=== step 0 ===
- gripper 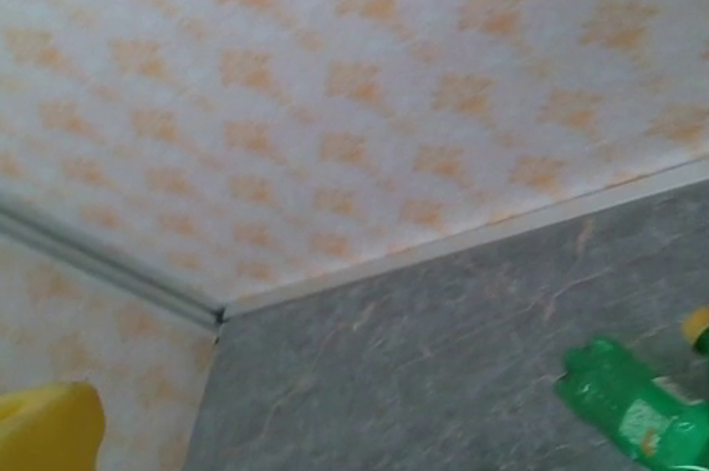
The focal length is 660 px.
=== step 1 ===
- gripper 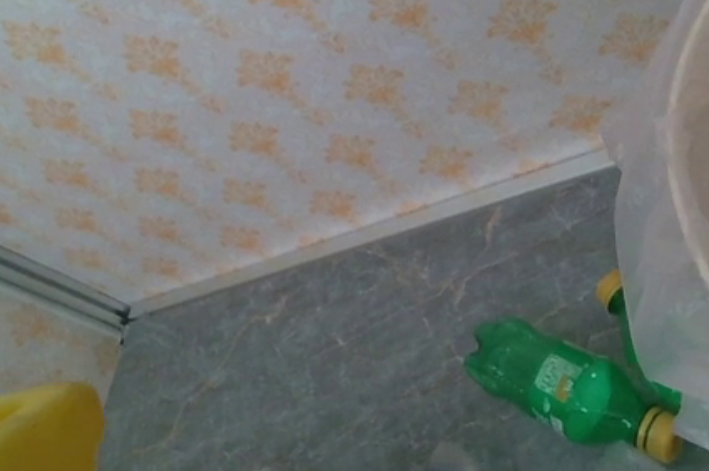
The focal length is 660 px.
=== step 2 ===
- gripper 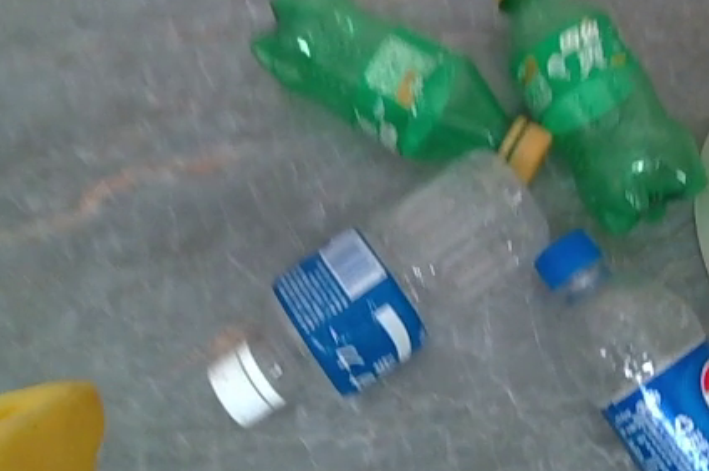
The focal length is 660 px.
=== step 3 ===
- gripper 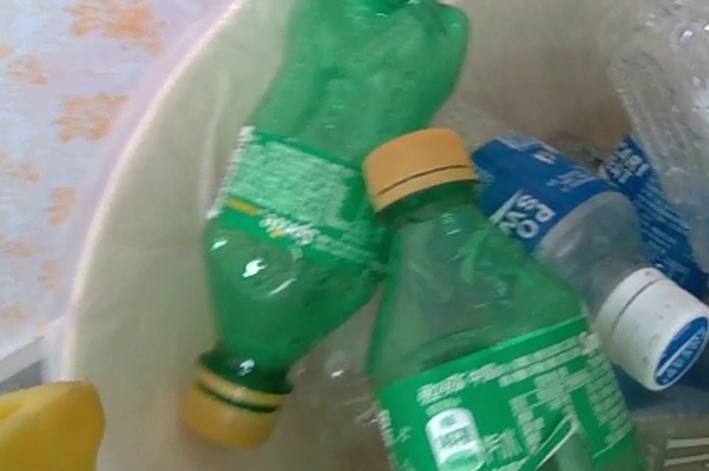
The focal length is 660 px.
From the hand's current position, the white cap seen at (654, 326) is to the right.
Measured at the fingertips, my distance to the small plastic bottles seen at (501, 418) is fifty-seven millimetres.
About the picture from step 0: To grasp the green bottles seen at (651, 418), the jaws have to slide right.
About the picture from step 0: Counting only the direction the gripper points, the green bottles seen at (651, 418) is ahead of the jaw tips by two hundred thirty-eight millimetres.
